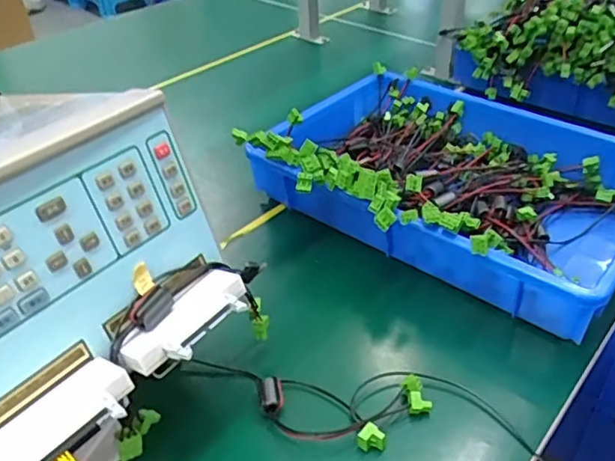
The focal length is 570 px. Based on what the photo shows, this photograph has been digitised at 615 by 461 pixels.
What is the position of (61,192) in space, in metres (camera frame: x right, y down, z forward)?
(-0.151, -0.023, 0.364)

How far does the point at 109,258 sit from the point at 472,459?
12.23 inches

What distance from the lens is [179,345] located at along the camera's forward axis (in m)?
0.391

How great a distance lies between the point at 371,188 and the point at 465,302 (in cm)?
15.2

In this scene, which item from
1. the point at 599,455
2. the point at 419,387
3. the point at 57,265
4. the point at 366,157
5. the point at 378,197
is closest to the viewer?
the point at 57,265

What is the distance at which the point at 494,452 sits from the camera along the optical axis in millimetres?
447

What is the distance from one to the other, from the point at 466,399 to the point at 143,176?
1.057 feet

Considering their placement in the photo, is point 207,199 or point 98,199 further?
point 207,199

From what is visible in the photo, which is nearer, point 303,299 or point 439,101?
point 303,299

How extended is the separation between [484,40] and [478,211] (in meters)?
0.334

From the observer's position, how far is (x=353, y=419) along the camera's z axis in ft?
1.540

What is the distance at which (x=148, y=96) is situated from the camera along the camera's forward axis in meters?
0.394

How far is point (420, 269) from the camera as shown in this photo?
0.605m

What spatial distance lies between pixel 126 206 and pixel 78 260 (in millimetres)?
47

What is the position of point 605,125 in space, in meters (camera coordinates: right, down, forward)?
(0.447, -0.158, 0.834)

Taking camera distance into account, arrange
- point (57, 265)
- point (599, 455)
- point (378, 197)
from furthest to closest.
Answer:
point (599, 455), point (378, 197), point (57, 265)

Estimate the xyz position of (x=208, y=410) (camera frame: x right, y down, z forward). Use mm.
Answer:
(-83, 151, 488)

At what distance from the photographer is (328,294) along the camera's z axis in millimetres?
602

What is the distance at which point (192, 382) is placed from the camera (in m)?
0.511

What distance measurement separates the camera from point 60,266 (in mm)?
370

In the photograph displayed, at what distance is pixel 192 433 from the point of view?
474mm

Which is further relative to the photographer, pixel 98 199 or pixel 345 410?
pixel 345 410

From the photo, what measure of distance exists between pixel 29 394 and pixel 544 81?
29.76 inches
